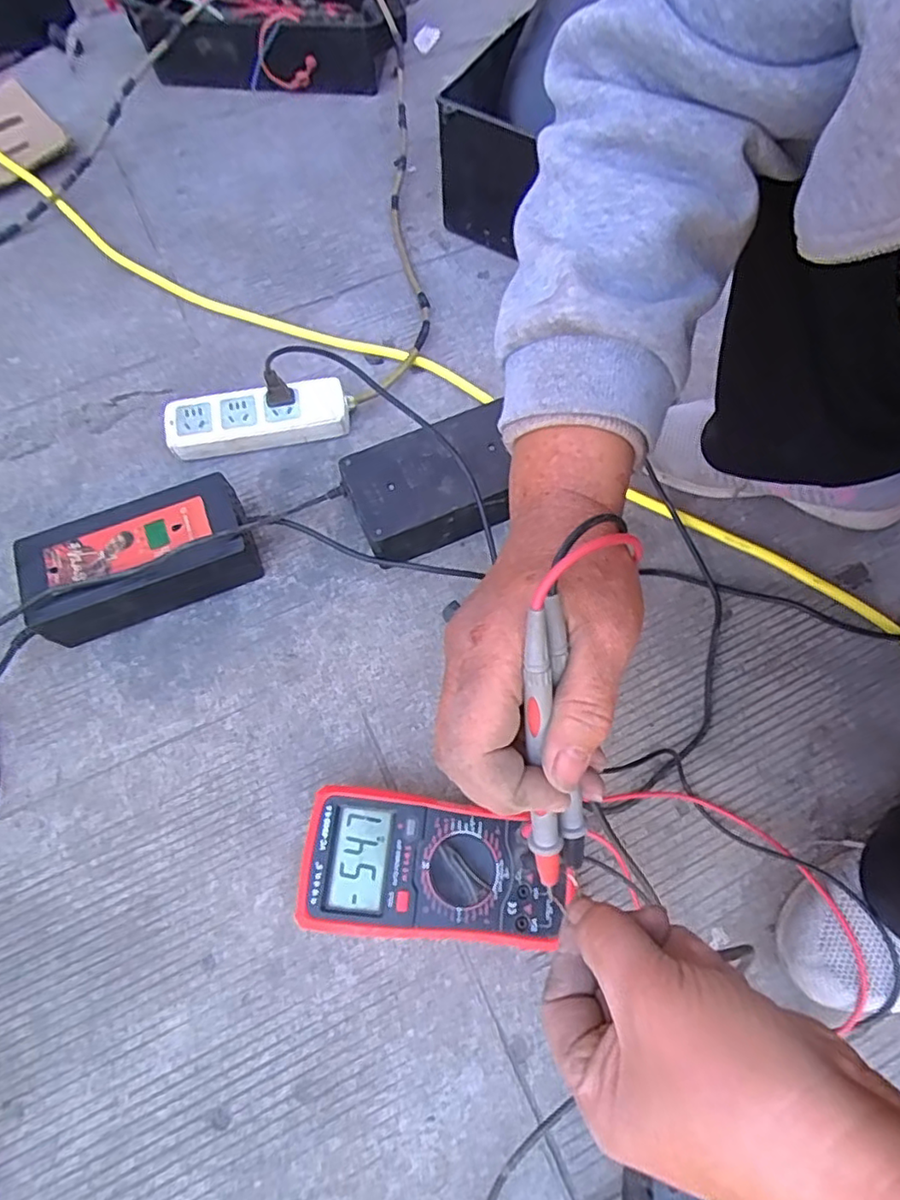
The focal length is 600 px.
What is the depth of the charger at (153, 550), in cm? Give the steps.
Endpoints: (21, 600), (244, 520)
Physical span ≈ 20.0 cm
Span in pixels = √((244 - 21)² + (600 - 520)²) = 237 px
Depth = focal length · physical span / span in pixels = 600 · 20.0 / 237 = 50.6 cm
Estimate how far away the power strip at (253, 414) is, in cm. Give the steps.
Endpoints: (164, 434), (348, 404)
Physical span ≈ 17.9 cm
Span in pixels = √((348 - 164)² + (434 - 404)²) = 186 px
Depth = focal length · physical span / span in pixels = 600 · 17.9 / 186 = 57.7 cm
